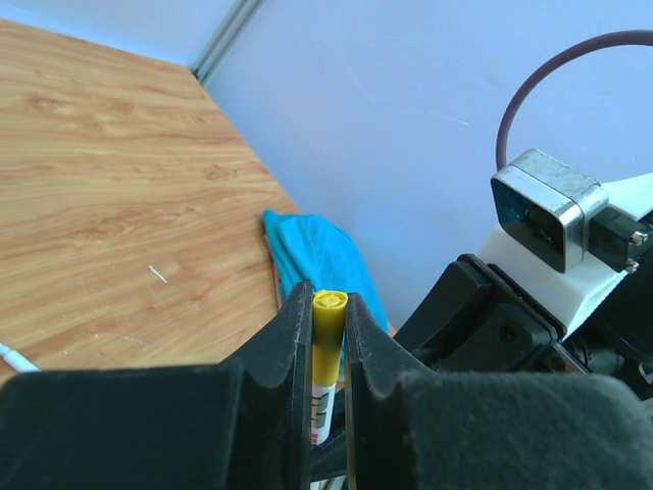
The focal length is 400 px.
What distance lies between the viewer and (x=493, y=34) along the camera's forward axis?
2.122 feet

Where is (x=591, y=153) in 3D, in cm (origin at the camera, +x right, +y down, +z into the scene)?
(41.3, -15.2, 63.0)

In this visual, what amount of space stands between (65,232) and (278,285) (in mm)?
270

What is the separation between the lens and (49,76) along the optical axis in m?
0.514

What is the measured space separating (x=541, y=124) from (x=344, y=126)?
0.347m

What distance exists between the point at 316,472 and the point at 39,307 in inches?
11.52

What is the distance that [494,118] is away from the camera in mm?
672

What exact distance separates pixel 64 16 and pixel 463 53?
62.8 centimetres

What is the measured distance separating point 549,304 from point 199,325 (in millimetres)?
365

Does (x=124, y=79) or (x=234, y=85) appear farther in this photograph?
(x=234, y=85)

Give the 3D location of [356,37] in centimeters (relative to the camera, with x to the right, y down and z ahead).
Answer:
(4.4, -39.2, 73.4)

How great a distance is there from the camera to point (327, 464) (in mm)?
175

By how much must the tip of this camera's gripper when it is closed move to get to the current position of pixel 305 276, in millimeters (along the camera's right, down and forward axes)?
(-38, 21, 428)

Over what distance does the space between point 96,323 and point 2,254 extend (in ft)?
0.312

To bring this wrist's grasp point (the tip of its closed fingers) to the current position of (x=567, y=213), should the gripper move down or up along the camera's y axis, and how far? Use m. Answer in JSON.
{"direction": "up", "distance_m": 0.032}

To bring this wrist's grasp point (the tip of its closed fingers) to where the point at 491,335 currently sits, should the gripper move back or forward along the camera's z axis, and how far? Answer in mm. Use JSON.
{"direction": "forward", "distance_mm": 23}

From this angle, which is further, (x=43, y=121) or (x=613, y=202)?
(x=43, y=121)

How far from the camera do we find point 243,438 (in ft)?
0.156

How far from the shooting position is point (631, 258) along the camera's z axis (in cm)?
15.1

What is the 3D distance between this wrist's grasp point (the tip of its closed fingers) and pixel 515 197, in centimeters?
9.0

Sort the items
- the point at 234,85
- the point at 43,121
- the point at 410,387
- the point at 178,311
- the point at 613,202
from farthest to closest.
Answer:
the point at 234,85
the point at 43,121
the point at 178,311
the point at 613,202
the point at 410,387

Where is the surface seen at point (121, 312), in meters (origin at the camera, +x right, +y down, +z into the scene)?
(-0.205, 0.062, 0.384)

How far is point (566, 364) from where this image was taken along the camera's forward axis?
0.539ft

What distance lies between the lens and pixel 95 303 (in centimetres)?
37.0

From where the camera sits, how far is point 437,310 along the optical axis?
193mm

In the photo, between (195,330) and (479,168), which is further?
(479,168)

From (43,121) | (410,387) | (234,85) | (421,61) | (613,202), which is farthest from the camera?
(234,85)
